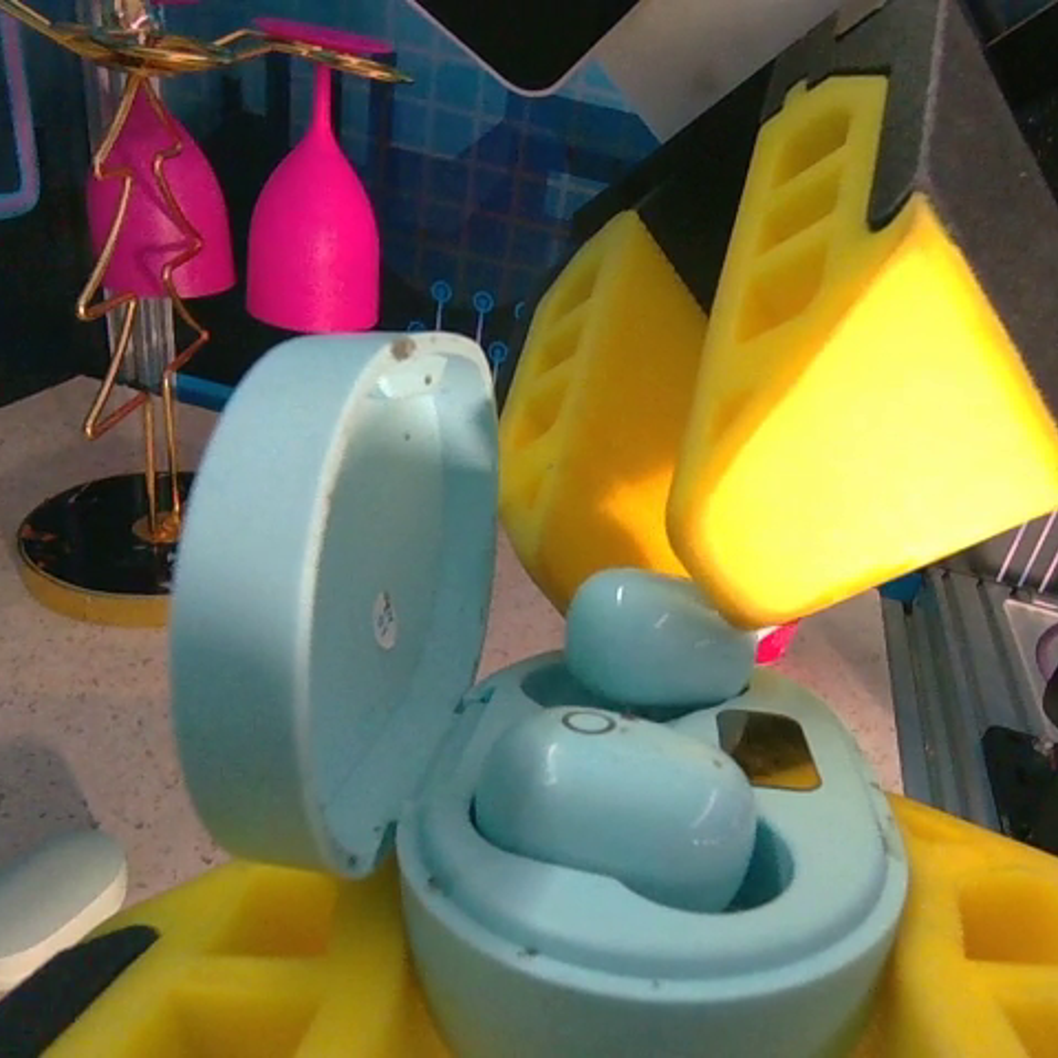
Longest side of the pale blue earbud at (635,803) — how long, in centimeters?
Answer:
about 1.9 centimeters
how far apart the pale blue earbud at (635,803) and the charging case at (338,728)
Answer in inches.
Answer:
about 0.9 inches
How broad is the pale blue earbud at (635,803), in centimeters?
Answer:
about 1.0 centimeters
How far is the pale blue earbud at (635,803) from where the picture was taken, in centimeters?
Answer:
about 5.5 centimeters
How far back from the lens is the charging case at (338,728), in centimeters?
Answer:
about 6.1 centimeters
